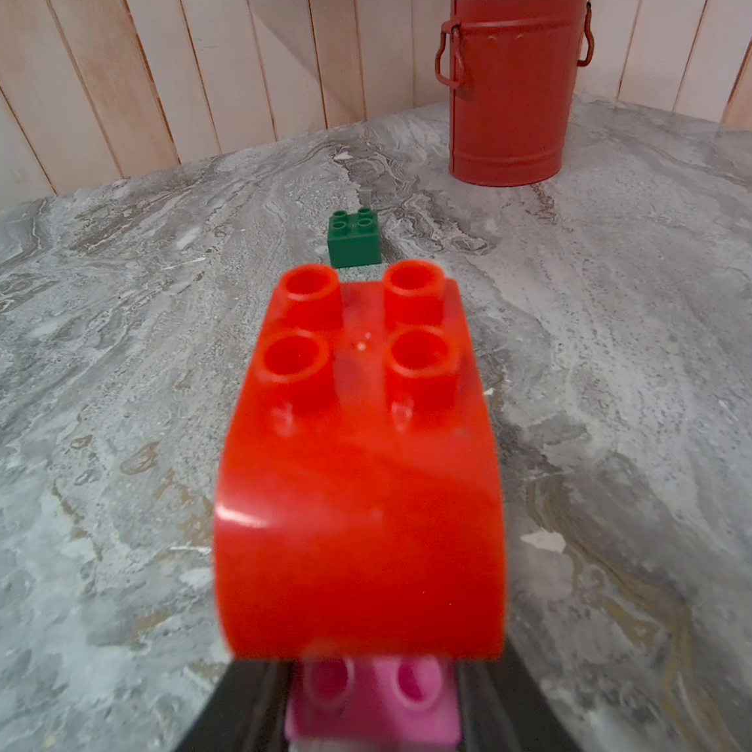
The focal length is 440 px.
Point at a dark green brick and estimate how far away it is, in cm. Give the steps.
Pixel: (355, 238)
Opposite edges: (350, 214), (357, 266)
Size in the image = √((357 − 350)² + (266 − 214)²) = 52 px
Real size ≈ 3.3 cm
Distance from the camera = focal length × real size / size in the image = 440 × 3.3 / 52 = 27.9 cm
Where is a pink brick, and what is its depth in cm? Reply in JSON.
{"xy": [371, 707], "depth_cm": 6.7}
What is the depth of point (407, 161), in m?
0.408
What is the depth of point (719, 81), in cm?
40.0
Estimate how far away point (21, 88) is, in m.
0.432
